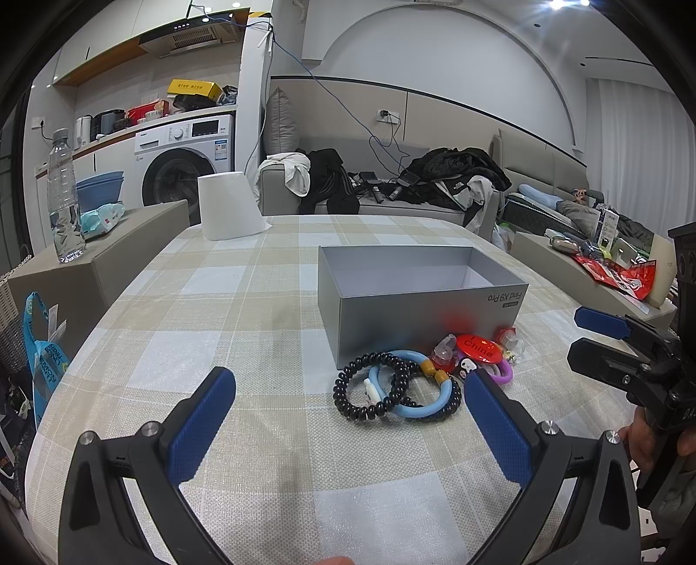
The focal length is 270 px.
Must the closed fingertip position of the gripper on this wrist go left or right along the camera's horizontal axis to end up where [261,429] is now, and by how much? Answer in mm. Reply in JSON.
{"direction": "left", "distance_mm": 54}

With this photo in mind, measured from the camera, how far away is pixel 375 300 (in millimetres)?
176

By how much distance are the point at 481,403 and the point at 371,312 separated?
0.102 meters

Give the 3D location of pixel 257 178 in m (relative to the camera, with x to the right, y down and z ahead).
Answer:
(-0.433, -0.567, 1.141)

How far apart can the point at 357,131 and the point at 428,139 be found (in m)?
0.581

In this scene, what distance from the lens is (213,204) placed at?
16.13 inches

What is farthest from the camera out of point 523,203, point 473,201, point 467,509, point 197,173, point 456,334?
point 523,203

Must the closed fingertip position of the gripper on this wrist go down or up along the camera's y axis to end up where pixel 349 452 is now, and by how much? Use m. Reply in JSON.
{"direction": "down", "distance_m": 0.057}

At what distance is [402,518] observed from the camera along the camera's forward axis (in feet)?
0.334

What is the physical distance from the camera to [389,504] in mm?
110

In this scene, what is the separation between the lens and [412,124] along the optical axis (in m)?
1.700

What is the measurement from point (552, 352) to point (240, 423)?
0.299 meters

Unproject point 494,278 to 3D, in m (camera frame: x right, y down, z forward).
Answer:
(0.157, -0.020, 0.257)

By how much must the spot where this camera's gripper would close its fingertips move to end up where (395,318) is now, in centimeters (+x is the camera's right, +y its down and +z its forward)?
(3.4, -1.9, 5.7)

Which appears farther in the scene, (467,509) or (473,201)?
(473,201)

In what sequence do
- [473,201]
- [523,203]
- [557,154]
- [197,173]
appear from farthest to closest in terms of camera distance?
[557,154] > [523,203] > [473,201] > [197,173]

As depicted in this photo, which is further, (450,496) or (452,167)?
(452,167)

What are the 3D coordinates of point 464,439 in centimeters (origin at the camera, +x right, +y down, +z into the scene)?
(7.7, 9.3, 14.6)

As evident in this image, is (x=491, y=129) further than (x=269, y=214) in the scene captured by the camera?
Yes

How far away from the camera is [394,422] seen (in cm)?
16.0

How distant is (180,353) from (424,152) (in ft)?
6.827

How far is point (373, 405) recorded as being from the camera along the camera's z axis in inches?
6.59

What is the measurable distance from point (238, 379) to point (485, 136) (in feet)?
8.368

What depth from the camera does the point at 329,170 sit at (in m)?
1.335

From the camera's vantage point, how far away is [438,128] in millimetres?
1744

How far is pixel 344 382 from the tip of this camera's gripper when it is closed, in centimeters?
5.4

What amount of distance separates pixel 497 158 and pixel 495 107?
53.4 centimetres
